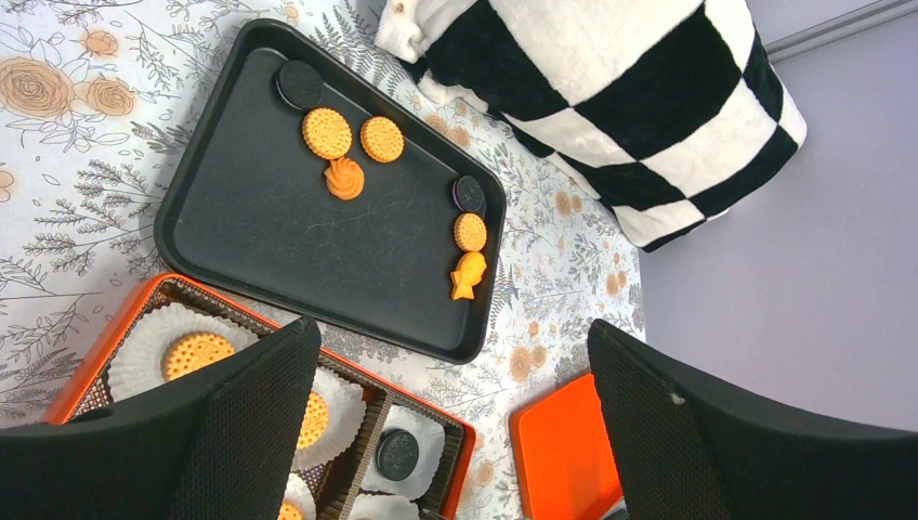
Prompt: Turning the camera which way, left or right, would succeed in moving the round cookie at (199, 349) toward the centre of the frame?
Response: Left.

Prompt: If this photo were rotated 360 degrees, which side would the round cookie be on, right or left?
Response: Left.

